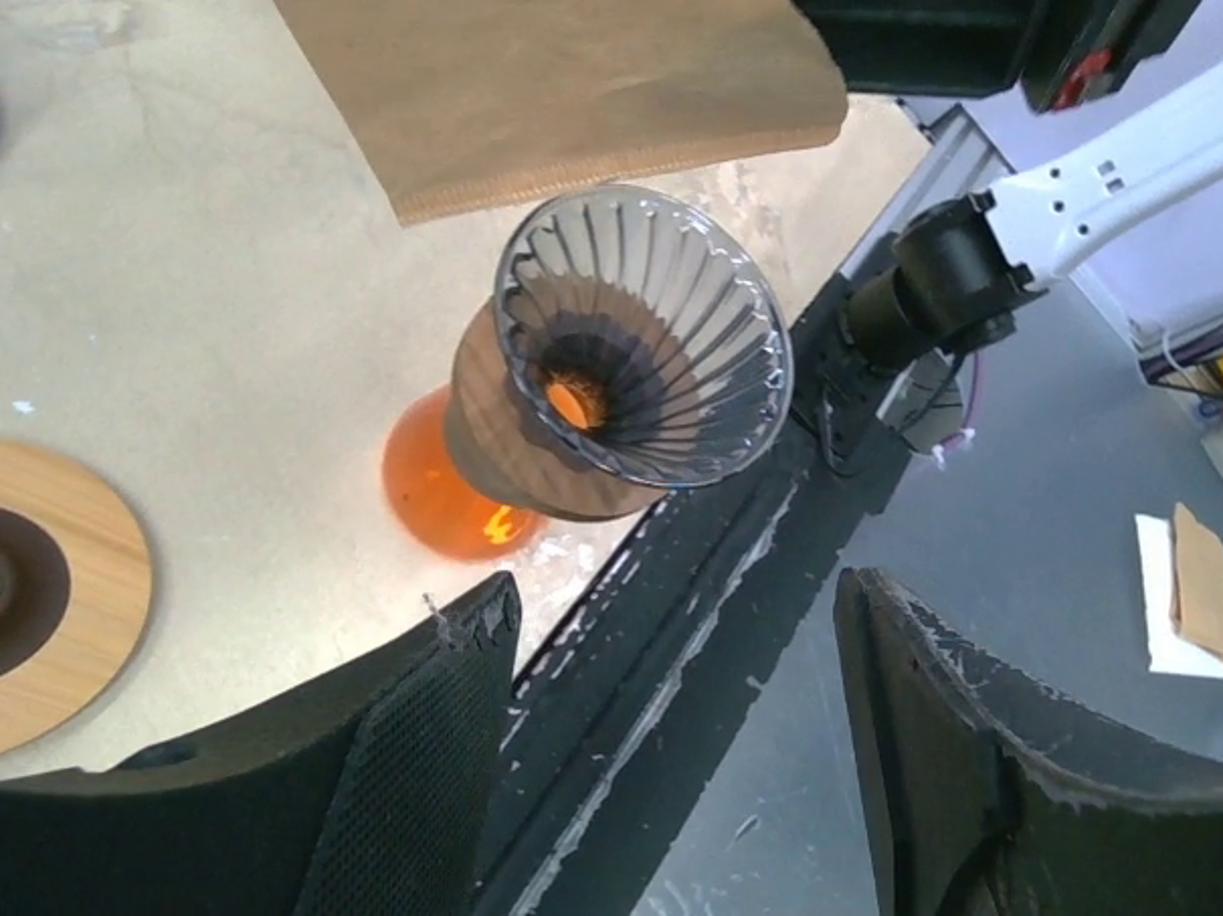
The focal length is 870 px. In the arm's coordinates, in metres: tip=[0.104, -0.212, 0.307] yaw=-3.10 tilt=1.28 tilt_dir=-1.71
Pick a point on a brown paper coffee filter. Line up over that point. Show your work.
Brown paper coffee filter: pixel (540, 67)
Where the gripper would land: (362, 716)
Gap right in the image ≈ -0.038 m (measured parallel to the ground, though from here the point appears right of the landing spot)
Gap up in the image ≈ 0.092 m
Image right, in the arm's axes = (cos(yaw), sin(yaw)) = (cos(-3.10), sin(-3.10)) = (-0.999, -0.042)
Image up, in the arm's axes = (-sin(yaw), cos(yaw)) = (0.042, -0.999)
Move = gap right × image right + gap up × image up = -0.038 × (-0.999, -0.042) + 0.092 × (0.042, -0.999) = (0.042, -0.090) m
Target = tip + move = (0.104, -0.212) + (0.042, -0.090) = (0.146, -0.302) m
Distance to move = √(0.042² + (-0.090)²) = 0.099 m
Lined up before the move (within 0.02 m)? 0.099 ≥ 0.02, so no
